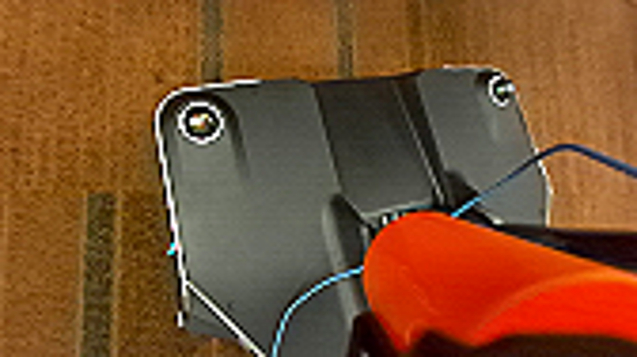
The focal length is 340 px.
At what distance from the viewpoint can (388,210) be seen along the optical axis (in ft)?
1.690

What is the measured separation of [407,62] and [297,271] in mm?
712

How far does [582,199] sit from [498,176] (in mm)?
789

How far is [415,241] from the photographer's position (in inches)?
5.97

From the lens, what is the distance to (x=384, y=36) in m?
0.922

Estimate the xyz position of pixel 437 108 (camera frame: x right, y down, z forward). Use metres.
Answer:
(0.200, -0.118, 0.576)

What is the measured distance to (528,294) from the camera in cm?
9.7

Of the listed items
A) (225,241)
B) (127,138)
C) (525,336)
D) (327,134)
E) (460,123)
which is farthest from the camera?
(127,138)

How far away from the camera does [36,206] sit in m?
0.609

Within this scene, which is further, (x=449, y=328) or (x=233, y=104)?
(x=233, y=104)

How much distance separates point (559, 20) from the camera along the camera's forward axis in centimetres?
119.3

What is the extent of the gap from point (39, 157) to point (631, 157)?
1769 mm

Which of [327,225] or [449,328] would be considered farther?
[327,225]

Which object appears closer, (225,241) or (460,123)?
(225,241)

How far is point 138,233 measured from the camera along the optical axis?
65.9 centimetres

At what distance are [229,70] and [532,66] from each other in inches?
38.35

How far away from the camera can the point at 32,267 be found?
1.966 feet

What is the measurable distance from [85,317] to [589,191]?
4.742 ft

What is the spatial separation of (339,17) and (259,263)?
0.689 m

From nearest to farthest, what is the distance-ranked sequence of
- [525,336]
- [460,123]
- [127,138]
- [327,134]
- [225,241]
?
[525,336]
[225,241]
[327,134]
[460,123]
[127,138]

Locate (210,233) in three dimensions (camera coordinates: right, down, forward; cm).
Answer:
(-13.5, 6.9, 43.2)

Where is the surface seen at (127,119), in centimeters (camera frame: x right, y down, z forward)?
(-37.4, -11.6, 67.3)

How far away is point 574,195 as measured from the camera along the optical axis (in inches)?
44.21
